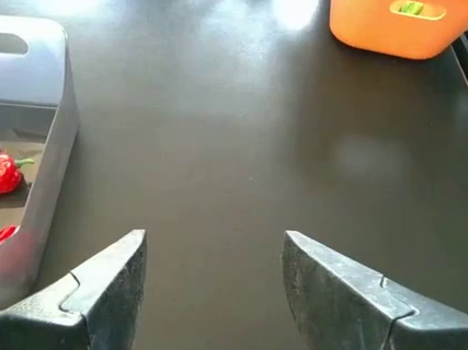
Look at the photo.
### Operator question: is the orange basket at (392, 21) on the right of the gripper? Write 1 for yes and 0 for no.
1

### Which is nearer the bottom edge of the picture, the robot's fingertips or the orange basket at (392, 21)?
The robot's fingertips.

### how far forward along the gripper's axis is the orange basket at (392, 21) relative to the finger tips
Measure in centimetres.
~27.9 cm.

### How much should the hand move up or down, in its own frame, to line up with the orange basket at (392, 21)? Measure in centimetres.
9.2 cm up.

